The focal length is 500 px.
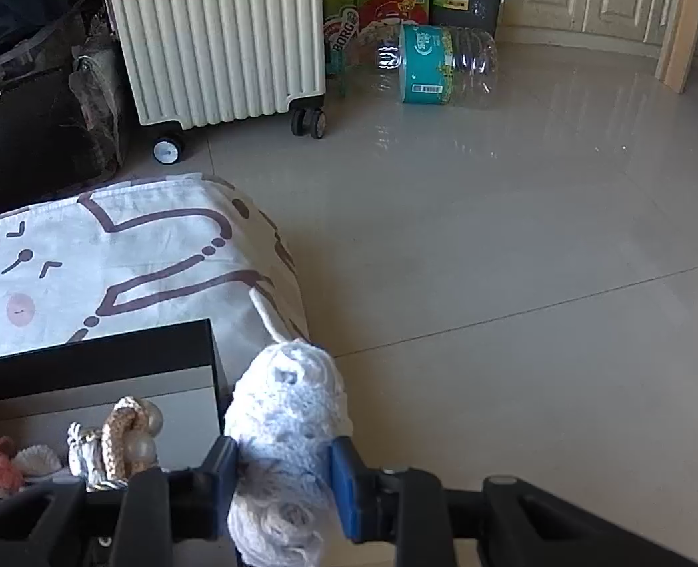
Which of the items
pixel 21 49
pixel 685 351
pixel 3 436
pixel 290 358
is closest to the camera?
pixel 290 358

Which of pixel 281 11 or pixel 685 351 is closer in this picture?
pixel 685 351

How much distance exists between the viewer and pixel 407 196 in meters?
0.782

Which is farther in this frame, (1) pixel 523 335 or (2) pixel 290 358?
(1) pixel 523 335

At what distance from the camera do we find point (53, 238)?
441 mm

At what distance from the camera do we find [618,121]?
41.80 inches

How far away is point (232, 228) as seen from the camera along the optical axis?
0.462 metres

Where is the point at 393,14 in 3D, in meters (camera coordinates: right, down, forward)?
(0.119, -0.633, 1.046)

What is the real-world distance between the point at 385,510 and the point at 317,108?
867mm

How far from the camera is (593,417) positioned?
0.516 m

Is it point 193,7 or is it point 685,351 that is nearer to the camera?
point 685,351

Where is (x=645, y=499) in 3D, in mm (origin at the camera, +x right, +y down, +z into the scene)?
(340, 227, 445)

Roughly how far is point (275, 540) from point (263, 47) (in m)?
0.810

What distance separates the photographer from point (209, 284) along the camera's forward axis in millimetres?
401

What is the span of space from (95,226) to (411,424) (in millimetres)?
387

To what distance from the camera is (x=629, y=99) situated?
46.67 inches

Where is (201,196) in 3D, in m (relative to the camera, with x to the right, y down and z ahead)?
(-0.147, -0.090, 0.484)

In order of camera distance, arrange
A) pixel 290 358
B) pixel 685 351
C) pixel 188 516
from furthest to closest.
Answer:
pixel 685 351 > pixel 290 358 > pixel 188 516

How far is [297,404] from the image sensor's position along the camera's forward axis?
0.457 feet

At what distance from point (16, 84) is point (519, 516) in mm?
873

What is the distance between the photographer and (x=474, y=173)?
0.838 meters

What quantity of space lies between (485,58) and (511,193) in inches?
13.39

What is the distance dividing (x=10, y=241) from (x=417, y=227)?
1.785 feet
